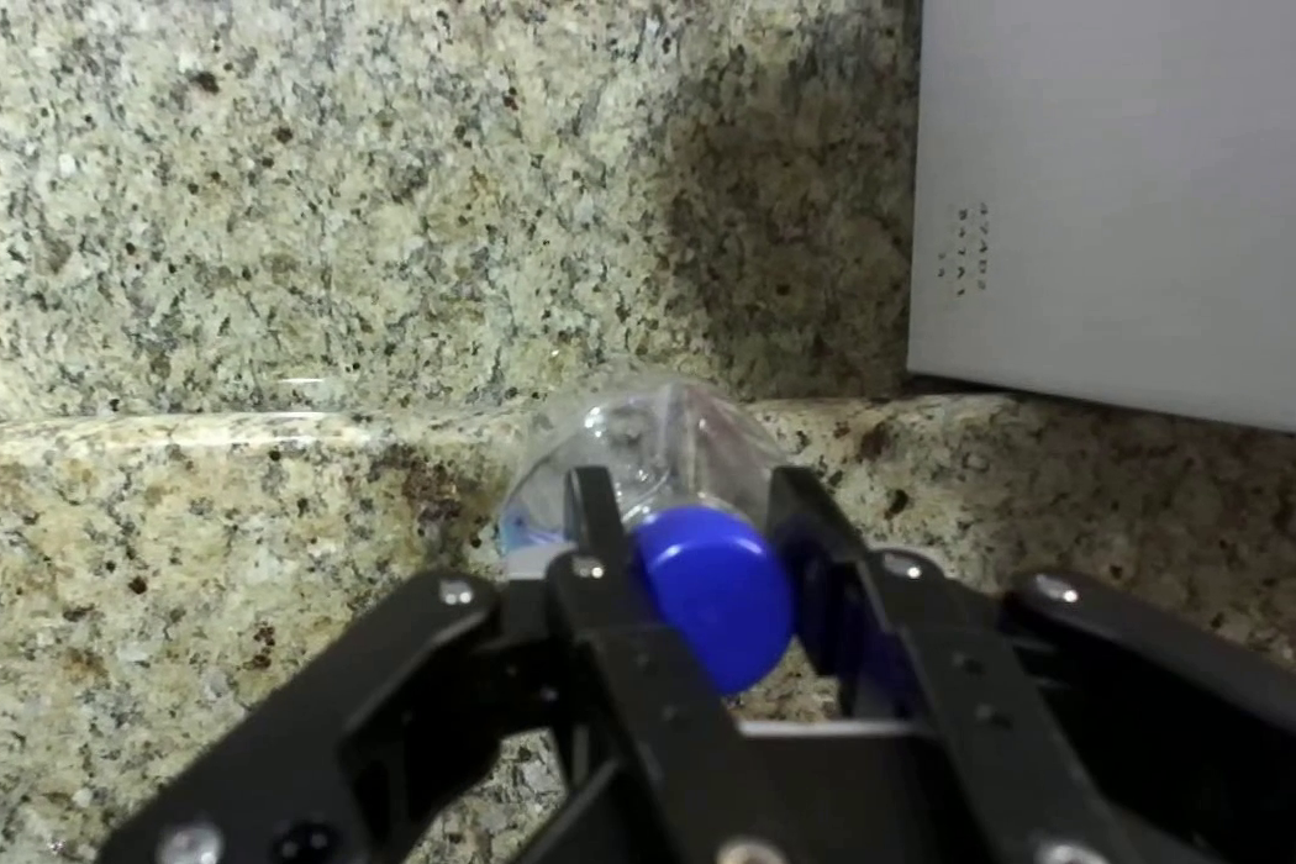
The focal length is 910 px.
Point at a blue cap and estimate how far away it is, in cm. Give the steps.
Location: (712, 575)
Edges: (665, 510), (774, 666)
Span in the image = √((774 - 665)² + (666 - 510)²) = 190 px
Actual span ≈ 3.1 cm
Distance from the camera = focal length · actual span / span in the image = 910 · 3.1 / 190 = 14.8 cm
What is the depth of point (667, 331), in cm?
43.1
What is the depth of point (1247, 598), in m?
0.333
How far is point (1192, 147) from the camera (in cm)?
23.8
